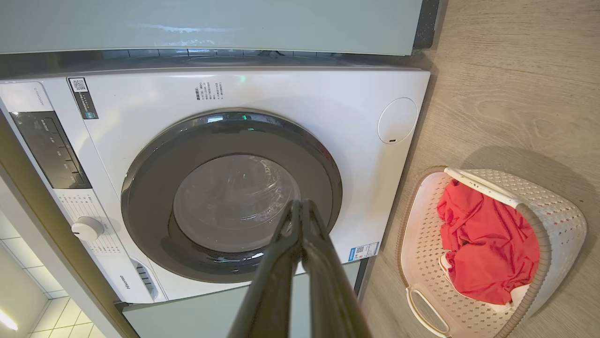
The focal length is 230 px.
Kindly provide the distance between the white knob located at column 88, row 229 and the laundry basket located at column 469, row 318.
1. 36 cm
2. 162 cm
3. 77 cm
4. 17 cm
3
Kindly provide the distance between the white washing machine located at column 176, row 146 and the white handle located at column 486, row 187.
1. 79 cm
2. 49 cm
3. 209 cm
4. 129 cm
2
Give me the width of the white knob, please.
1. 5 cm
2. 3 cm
1
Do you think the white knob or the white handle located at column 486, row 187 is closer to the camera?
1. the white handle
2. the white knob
1
